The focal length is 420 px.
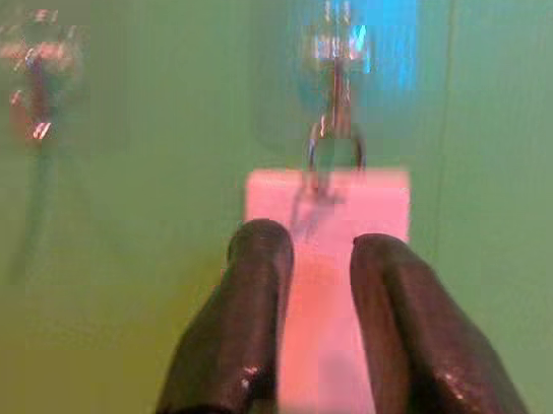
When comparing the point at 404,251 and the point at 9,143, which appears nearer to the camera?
the point at 404,251

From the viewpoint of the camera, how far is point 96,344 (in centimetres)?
14.1

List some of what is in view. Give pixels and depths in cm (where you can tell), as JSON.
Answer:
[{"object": "hook", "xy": [335, 82], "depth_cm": 13.3}, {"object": "white tag", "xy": [327, 265]}]

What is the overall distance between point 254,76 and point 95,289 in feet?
0.288

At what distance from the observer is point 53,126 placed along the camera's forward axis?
0.132 m

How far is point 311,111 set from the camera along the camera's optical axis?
0.134 m

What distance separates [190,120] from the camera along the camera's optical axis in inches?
5.27

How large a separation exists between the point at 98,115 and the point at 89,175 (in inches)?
0.76

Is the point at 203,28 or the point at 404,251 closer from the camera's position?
the point at 404,251

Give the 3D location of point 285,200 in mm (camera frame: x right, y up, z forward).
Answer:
(3, 2, 131)

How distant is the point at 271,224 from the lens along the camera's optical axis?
11.7 cm

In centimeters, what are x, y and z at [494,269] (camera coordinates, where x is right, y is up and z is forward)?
(7.9, -2.3, 14.7)

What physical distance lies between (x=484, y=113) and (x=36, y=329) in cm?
16.8

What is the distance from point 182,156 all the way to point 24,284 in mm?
67

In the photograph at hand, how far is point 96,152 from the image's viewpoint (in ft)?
0.440

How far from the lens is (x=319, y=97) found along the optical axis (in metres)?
0.134

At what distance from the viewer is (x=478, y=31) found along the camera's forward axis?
13.5 cm

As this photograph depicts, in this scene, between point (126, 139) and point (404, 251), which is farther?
point (126, 139)
